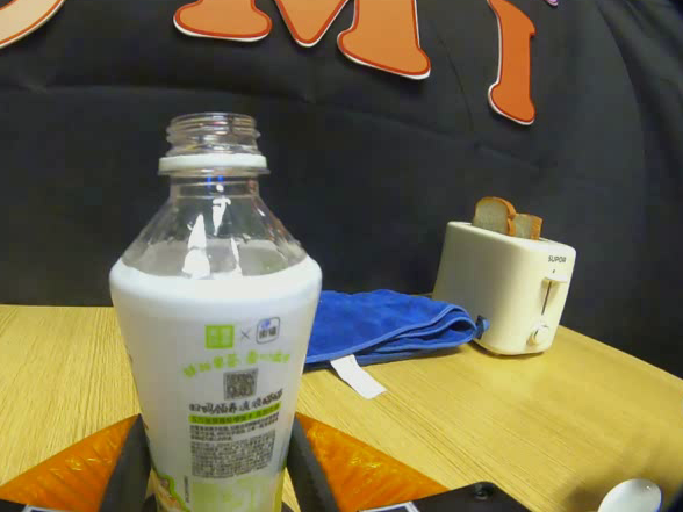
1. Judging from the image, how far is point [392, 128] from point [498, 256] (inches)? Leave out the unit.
9.5
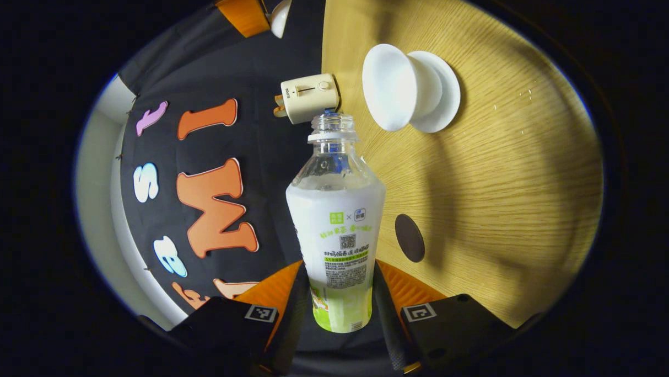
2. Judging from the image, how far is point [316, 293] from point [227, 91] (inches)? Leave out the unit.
28.9
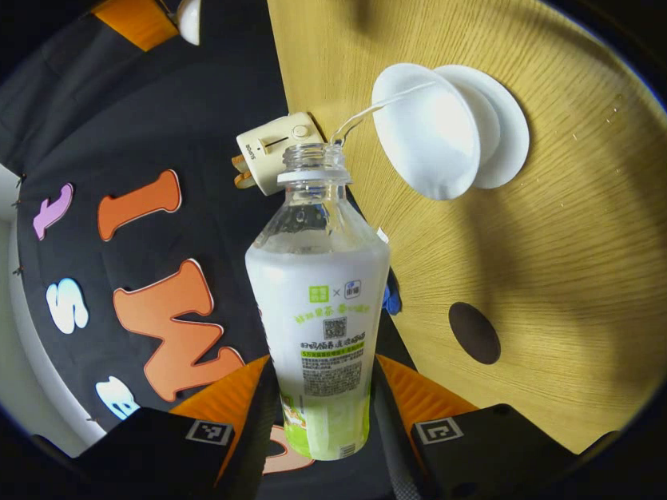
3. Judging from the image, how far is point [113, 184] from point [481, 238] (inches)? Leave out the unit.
32.4
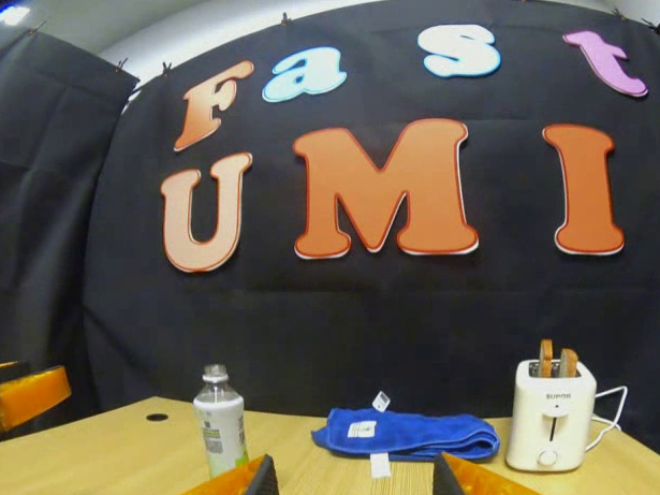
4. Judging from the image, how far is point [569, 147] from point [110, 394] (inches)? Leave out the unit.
56.7
